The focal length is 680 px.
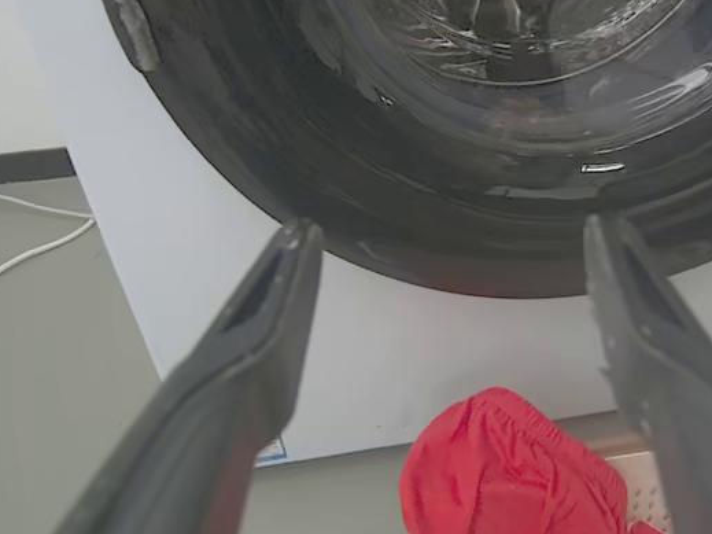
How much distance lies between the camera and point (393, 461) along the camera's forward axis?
66.7 centimetres

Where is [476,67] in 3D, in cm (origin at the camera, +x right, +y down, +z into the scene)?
(8.1, -13.5, 44.2)

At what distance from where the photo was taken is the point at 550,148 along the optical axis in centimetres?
43.5

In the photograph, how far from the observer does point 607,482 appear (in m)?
0.452

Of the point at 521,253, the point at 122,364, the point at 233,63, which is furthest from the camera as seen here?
the point at 122,364

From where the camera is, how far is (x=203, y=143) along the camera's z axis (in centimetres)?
39.0

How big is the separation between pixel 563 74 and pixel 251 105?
0.219m

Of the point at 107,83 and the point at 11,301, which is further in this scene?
the point at 11,301

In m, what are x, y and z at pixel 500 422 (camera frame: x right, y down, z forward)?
(0.100, 0.108, 0.473)

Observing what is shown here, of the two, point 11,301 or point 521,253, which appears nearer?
point 521,253

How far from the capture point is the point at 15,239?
1072 millimetres

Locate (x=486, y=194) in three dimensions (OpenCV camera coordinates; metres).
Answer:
(0.086, -0.048, 0.439)

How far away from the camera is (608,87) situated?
445 millimetres

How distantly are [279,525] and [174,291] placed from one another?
0.259 meters

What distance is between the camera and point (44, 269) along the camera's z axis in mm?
1006

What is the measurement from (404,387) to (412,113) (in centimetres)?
27.3

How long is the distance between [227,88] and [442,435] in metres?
0.274

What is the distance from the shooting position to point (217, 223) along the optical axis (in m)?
0.468

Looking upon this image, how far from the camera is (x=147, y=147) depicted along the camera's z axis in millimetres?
426

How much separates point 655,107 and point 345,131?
0.212 meters

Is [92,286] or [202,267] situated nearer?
[202,267]

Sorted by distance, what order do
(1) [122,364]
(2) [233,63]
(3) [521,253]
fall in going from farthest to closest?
(1) [122,364], (3) [521,253], (2) [233,63]

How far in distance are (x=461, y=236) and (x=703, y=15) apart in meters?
0.223
